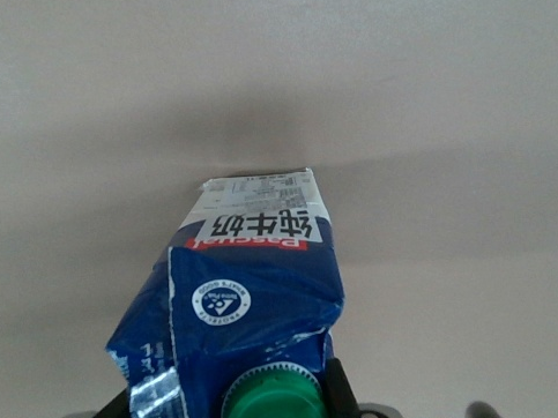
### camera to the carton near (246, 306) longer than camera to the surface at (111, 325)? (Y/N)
N

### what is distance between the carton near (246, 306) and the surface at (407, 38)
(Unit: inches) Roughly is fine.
9 in

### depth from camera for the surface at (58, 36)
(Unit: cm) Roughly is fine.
29 cm

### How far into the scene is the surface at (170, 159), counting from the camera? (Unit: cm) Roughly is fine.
31 cm

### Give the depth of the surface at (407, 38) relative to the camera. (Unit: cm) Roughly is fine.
28 cm

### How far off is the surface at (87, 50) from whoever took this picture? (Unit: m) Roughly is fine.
0.29 m

